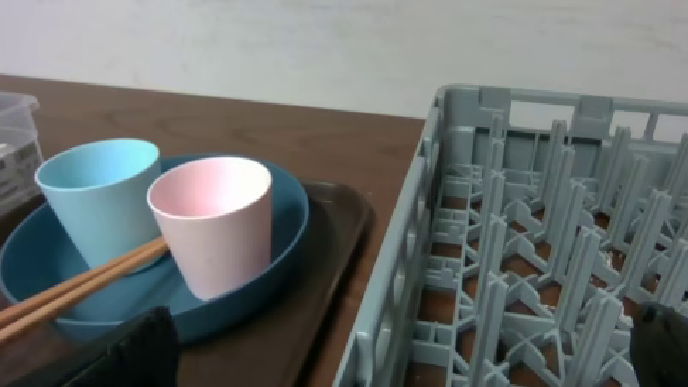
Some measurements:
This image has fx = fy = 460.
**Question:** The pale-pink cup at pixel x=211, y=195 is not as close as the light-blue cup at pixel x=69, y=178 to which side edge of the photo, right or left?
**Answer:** left

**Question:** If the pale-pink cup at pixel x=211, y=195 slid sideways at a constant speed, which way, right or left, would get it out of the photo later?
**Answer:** right

